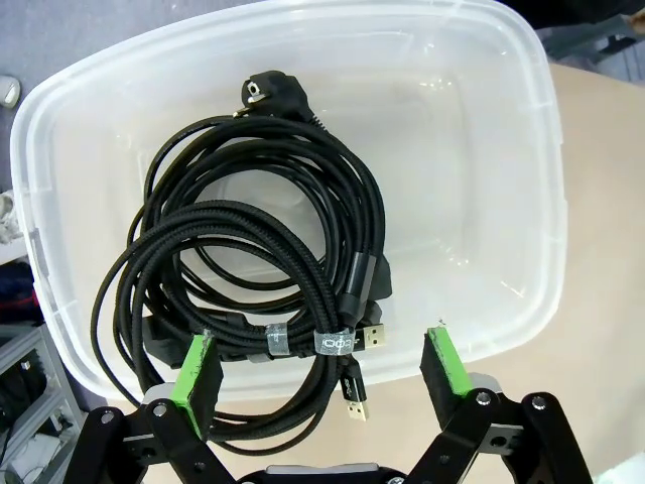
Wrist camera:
Input: how far between the surface at <99, 446> and the surface at <279, 199>
1: 12.3 cm
2: 6.6 cm
3: 23.2 cm
Output: 3
Input: Okay, the surface at <475, 96> versus the surface at <99, 446>: which one's closer to the camera?
1: the surface at <475, 96>
2: the surface at <99, 446>
Output: 2
Input: Estimate the true distance between the surface at <475, 96> and the surface at <498, 183>.
1: 12.6 cm
2: 6.8 cm
Output: 2
Input: Distance of the surface at <424, 111> from the lens?
1: 6.8 cm
2: 27.4 cm
3: 13.7 cm
4: 3.4 cm
Output: 2
Input: What's the as-the-crow-flies distance from the surface at <233, 97> to the surface at <492, 96>?
1: 3.2 cm
2: 5.8 cm
3: 10.5 cm
4: 18.9 cm
Output: 4
